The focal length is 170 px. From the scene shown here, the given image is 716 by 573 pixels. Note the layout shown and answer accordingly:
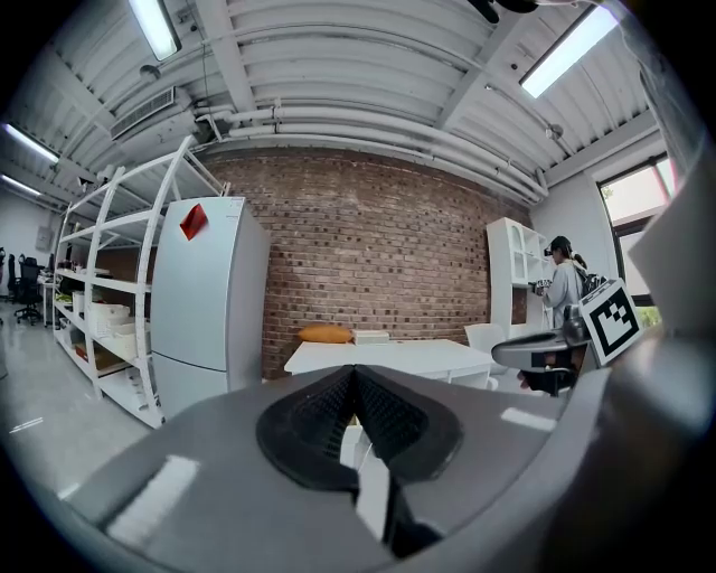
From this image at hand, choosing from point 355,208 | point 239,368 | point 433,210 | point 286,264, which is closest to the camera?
point 239,368

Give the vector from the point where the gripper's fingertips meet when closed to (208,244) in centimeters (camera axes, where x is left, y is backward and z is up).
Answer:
(71.1, -54.0, 24.5)

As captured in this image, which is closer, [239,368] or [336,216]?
[239,368]

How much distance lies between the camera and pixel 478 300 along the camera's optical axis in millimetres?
1551

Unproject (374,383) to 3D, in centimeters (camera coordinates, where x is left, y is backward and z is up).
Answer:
(-1.1, -8.6, -5.5)

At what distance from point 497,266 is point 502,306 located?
0.41m

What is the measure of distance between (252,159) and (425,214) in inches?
73.51

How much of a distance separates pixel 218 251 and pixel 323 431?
0.89 m

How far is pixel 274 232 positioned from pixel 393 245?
103.0cm

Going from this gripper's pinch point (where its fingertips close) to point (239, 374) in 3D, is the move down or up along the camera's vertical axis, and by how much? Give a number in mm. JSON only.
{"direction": "down", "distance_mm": 458}

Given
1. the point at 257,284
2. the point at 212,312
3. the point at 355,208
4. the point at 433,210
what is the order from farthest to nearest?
the point at 433,210 → the point at 355,208 → the point at 257,284 → the point at 212,312

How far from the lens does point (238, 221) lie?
693mm

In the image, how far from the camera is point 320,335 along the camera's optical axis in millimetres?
1129

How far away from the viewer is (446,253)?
1.53m

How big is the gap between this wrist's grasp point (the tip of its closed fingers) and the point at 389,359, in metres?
0.89

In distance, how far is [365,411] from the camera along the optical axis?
9.2 cm

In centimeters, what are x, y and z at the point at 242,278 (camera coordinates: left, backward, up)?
(60.8, -81.2, 3.3)

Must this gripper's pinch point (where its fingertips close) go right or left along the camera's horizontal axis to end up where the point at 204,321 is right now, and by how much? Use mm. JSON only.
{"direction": "left", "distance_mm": 711}

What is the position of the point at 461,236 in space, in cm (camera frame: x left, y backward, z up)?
(-113.3, -158.8, 50.8)

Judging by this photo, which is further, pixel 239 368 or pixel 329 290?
pixel 329 290

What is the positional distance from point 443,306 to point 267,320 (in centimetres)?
154.8

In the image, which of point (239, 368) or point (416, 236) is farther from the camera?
point (416, 236)

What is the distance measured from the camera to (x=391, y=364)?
83.4 centimetres

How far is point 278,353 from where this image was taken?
123.4 centimetres

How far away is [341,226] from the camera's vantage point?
1.40 m

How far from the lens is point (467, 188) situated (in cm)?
168.6

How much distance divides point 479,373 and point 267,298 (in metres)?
1.59
